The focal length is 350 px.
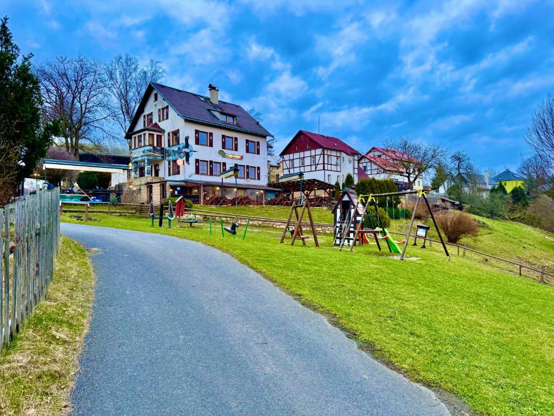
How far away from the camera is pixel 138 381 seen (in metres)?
3.97

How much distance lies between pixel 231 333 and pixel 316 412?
2.06m

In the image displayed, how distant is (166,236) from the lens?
15.4m

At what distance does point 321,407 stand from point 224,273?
18.0 ft

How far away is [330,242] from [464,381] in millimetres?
14346

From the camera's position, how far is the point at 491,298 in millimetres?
8547

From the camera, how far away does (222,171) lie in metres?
37.4

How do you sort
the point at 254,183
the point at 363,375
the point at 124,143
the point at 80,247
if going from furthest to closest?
the point at 124,143 → the point at 254,183 → the point at 80,247 → the point at 363,375

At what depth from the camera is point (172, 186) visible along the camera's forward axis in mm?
34688

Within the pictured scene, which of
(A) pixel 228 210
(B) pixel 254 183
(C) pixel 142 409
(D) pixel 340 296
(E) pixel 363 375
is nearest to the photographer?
(C) pixel 142 409

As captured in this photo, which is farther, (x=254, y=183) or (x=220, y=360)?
(x=254, y=183)

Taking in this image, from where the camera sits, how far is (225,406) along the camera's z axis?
11.8 feet

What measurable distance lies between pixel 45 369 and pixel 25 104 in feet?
35.3

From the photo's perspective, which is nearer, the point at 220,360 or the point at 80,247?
the point at 220,360

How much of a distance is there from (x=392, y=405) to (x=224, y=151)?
36.1 m

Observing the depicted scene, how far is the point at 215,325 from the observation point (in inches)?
219

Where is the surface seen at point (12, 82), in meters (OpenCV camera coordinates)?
(-8.78, -4.16, 11.61)

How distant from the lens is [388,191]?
124 feet

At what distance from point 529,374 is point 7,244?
22.1 ft

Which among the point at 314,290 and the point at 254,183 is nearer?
the point at 314,290

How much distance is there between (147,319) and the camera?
568 cm

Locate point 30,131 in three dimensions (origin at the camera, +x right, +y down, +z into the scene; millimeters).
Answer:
(-8177, -2522, 11594)

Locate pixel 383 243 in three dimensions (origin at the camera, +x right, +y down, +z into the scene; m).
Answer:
(5.81, 1.93, 19.00)
